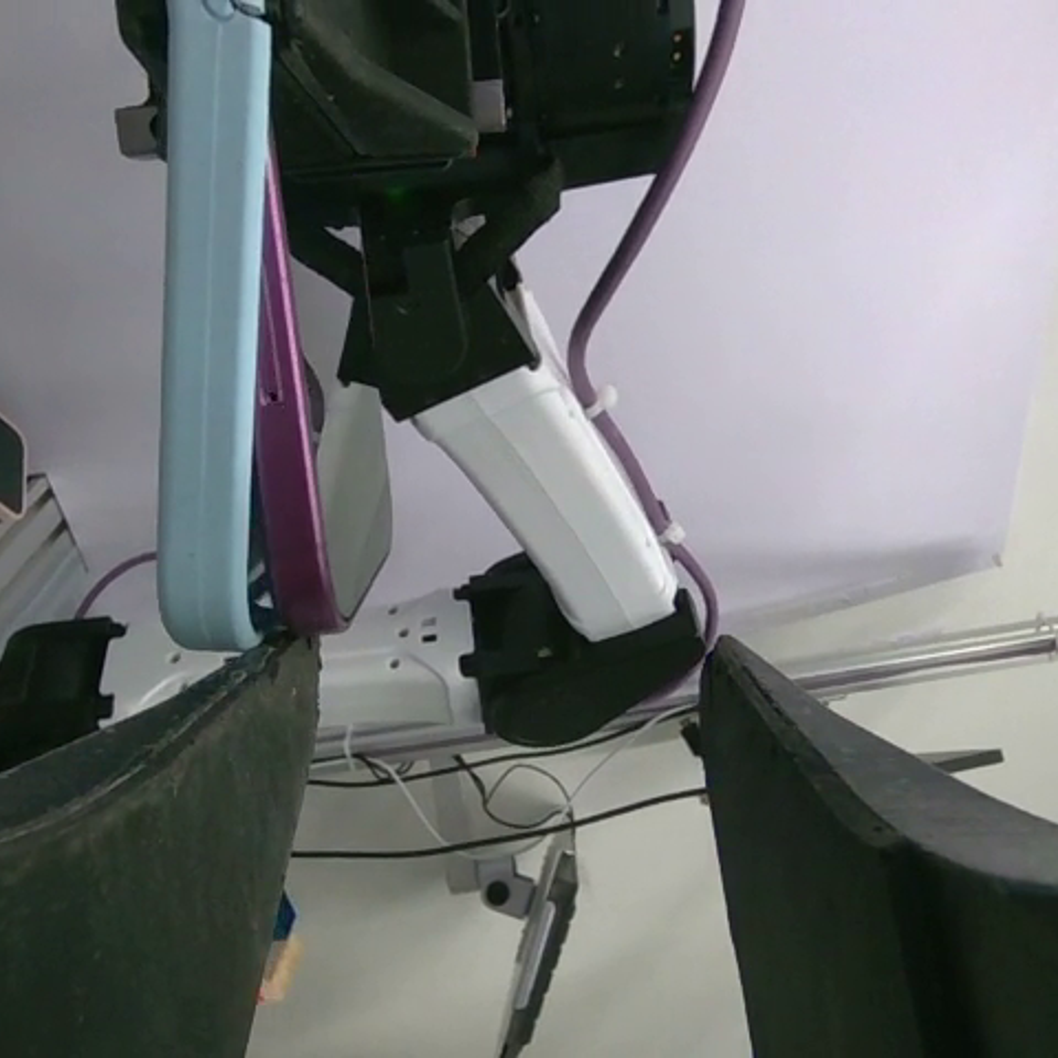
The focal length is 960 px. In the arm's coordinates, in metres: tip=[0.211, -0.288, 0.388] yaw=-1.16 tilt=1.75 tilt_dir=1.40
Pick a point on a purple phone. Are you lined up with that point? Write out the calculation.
Purple phone: at (283, 402)
Where the gripper would land if lowered straight down: left of the image
Error right in the image ~ -0.037 m (as if seen from straight overhead; perspective puts the point's pixel right of the landing spot)
Error up in the image ~ -0.028 m
Image right, in the arm's axes = (cos(yaw), sin(yaw)) = (cos(-1.16), sin(-1.16)) = (0.399, -0.917)
Image up, in the arm's axes = (-sin(yaw), cos(yaw)) = (0.917, 0.399)
Move = error right * image right + error up * image up = -0.037 * (0.399, -0.917) + (-0.028) * (0.917, 0.399) = (-0.040, 0.023) m
New position = tip + move = (0.211, -0.288) + (-0.040, 0.023) = (0.171, -0.265) m
Length of the move = sqrt((-0.040)**2 + 0.023**2) = 0.046 m
Lined up (within 0.02 m)? 0.046 >= 0.02, so no
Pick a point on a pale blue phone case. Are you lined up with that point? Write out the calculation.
Pale blue phone case: at (225, 243)
Where the gripper would land if lowered straight down: left of the image
Error right in the image ~ -0.053 m (as if seen from straight overhead; perspective puts the point's pixel right of the landing spot)
Error up in the image ~ -0.042 m
Image right, in the arm's axes = (cos(yaw), sin(yaw)) = (cos(-1.16), sin(-1.16)) = (0.399, -0.917)
Image up, in the arm's axes = (-sin(yaw), cos(yaw)) = (0.917, 0.399)
Move = error right * image right + error up * image up = -0.053 * (0.399, -0.917) + (-0.042) * (0.917, 0.399) = (-0.060, 0.032) m
New position = tip + move = (0.211, -0.288) + (-0.060, 0.032) = (0.151, -0.256) m
Length of the move = sqrt((-0.060)**2 + 0.032**2) = 0.068 m
Lined up (within 0.02 m)? 0.068 >= 0.02, so no
